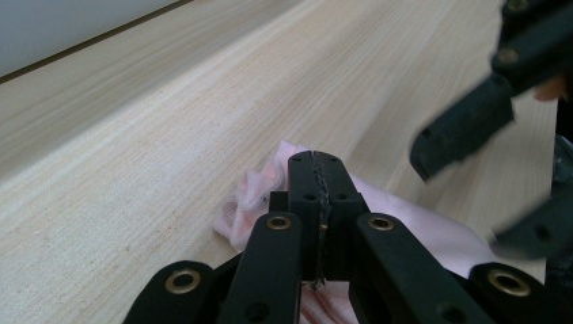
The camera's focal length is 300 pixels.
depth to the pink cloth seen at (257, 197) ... 113 mm.
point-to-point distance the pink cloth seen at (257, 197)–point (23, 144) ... 95 mm.
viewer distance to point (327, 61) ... 186 mm.
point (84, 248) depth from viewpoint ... 102 mm.
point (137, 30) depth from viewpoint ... 162 mm.
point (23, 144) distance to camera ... 116 mm.
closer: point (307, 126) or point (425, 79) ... Point (307, 126).
